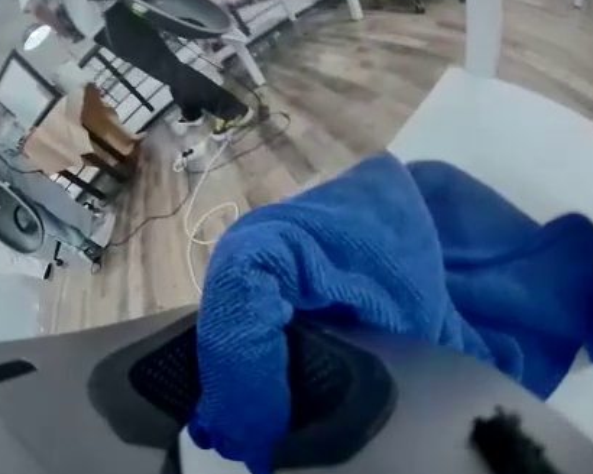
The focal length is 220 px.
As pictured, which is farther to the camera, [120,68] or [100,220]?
[120,68]

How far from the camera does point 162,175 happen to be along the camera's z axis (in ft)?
3.69

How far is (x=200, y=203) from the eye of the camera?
2.894 feet

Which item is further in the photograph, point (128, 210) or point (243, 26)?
point (243, 26)

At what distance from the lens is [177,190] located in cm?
99.6

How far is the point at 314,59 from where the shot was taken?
1.05 metres

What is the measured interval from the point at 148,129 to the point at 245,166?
1.69 m

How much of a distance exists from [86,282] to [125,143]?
4.400 ft

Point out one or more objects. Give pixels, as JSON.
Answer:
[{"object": "blue cloth", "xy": [418, 260]}, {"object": "white seat", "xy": [563, 165]}]

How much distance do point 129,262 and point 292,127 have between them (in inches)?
40.67

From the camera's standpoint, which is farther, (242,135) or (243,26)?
(243,26)

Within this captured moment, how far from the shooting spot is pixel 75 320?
2.961 feet

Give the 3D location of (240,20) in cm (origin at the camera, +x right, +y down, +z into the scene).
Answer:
(-46.2, -219.3, 152.4)

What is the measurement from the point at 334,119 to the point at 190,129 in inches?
40.96

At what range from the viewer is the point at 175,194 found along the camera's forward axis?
0.98m

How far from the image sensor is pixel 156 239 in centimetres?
89.6

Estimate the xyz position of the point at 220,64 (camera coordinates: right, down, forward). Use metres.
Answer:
(-0.691, -1.709, 1.653)

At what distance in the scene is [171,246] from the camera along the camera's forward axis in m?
0.84
